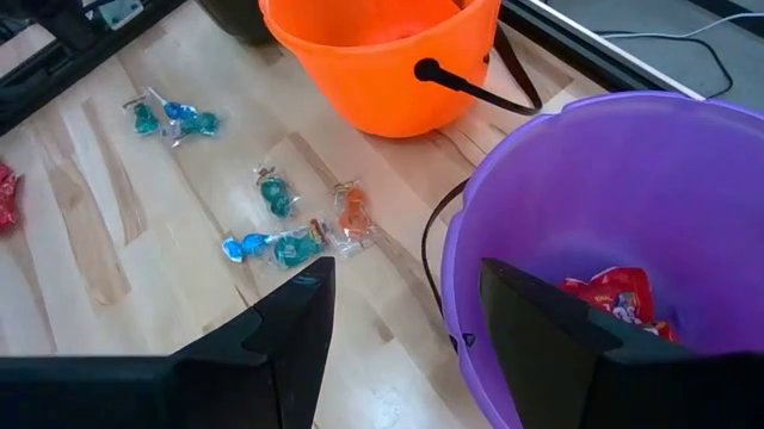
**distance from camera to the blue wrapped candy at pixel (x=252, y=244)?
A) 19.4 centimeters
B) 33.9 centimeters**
B)

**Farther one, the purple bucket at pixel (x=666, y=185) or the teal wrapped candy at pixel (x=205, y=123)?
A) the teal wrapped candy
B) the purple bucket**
A)

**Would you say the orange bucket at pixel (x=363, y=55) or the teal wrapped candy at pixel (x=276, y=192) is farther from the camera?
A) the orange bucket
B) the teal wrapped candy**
B)

